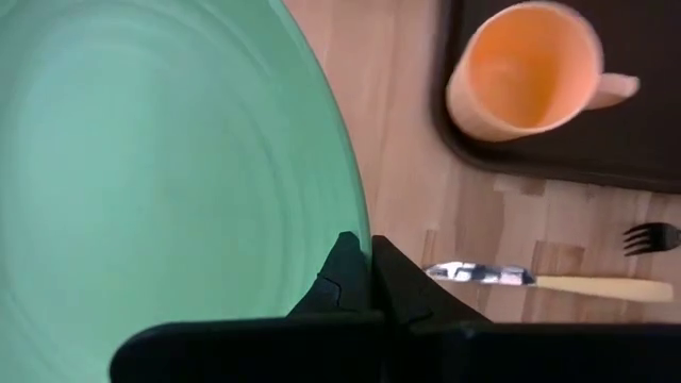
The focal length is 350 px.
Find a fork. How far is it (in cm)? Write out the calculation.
Pixel: (651, 237)
Edge pixels: (649, 222), (653, 251)
Apparent size = √((653 − 649)² + (251 − 222)²) = 29 px
Physical size ≈ 2.6 cm
Depth = focal length × physical size ÷ apparent size = 350 × 2.6 ÷ 29 = 31.4 cm
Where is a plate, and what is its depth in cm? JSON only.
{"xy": [183, 197], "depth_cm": 13.7}
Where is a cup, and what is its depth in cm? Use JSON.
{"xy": [528, 79], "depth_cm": 30.4}
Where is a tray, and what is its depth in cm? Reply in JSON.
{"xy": [613, 148], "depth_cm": 30.4}
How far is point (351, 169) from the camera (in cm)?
9.8
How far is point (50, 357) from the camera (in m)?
0.153
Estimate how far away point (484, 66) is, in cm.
31.2
